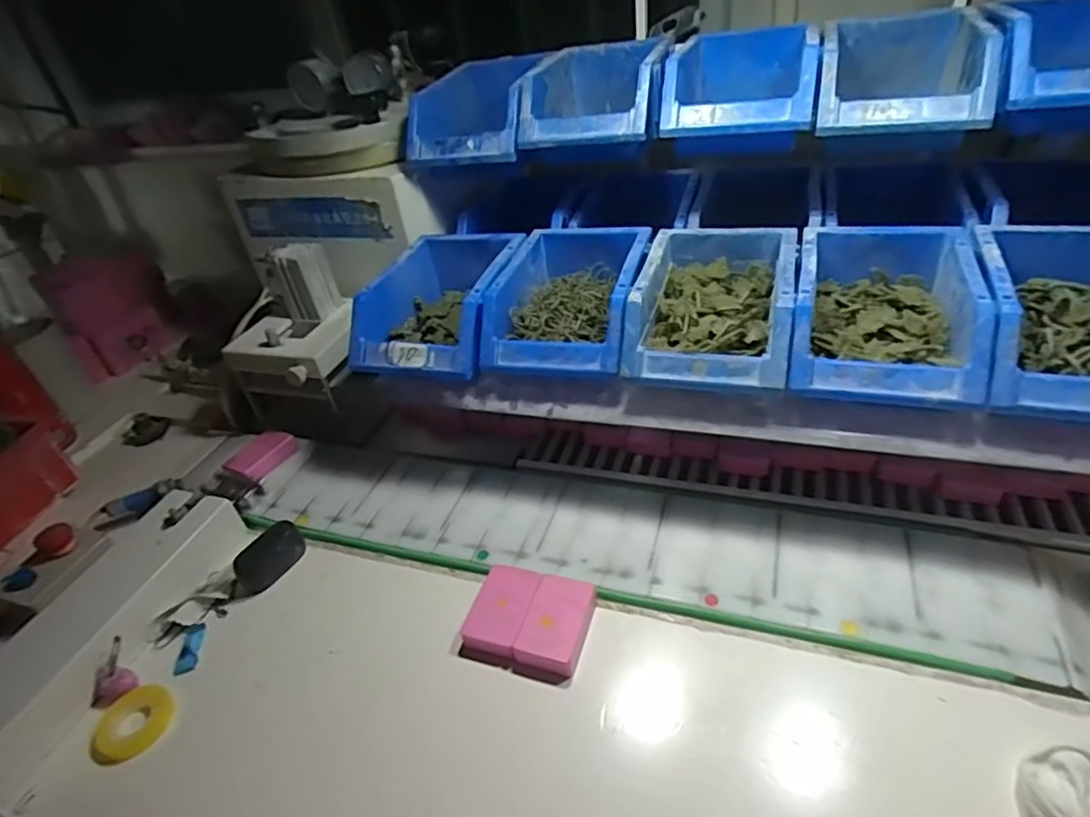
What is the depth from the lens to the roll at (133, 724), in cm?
45.6
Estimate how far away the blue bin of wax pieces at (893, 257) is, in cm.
47.7
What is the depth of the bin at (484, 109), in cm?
66.3
